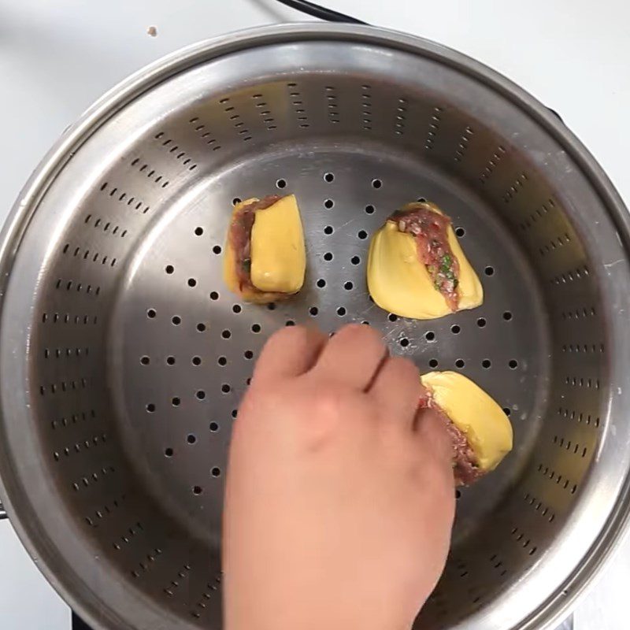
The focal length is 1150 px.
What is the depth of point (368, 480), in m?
0.46
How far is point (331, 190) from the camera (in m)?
0.62
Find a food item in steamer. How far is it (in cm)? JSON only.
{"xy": [421, 266], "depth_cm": 57.7}
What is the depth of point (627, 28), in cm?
60.6
